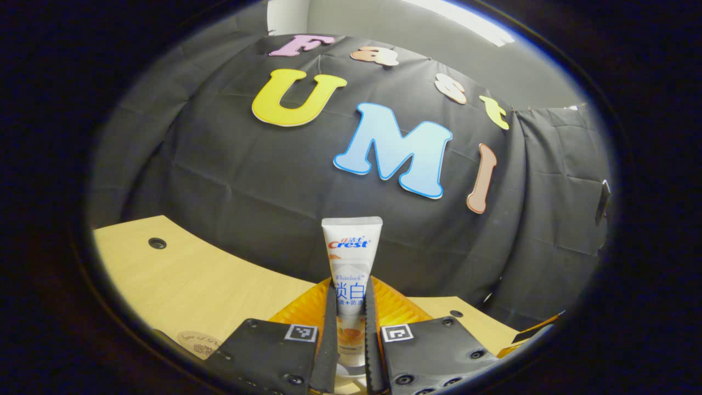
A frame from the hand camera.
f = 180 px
Query: What's the distance from my viewpoint to the toothpaste at pixel column 352, row 263, in cm? Return JSON.
Result: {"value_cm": 10.5}
Query: What's the distance from my viewpoint to the spot at pixel column 483, row 196, in cm? Return JSON.
Result: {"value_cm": 65.0}
Query: What's the distance from my viewpoint to the spot at pixel column 452, row 269, in cm? Return JSON.
Result: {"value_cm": 63.3}
Query: What's the distance from my viewpoint to the spot at pixel column 288, row 296, in cm? Return JSON.
Result: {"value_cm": 34.0}
Query: What's the distance from my viewpoint to the spot at pixel column 272, row 260, in cm? Return JSON.
Result: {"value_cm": 52.1}
Query: What's the distance from my viewpoint to the spot at pixel column 449, row 105, in cm? Return JSON.
Result: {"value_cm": 66.0}
Query: the depth at the spot at pixel column 425, row 235, in cm? Return JSON.
Result: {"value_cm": 61.8}
Query: If I'm looking through this camera, how far away is the spot at pixel column 313, row 133, in cm? Return JSON.
Result: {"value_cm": 58.6}
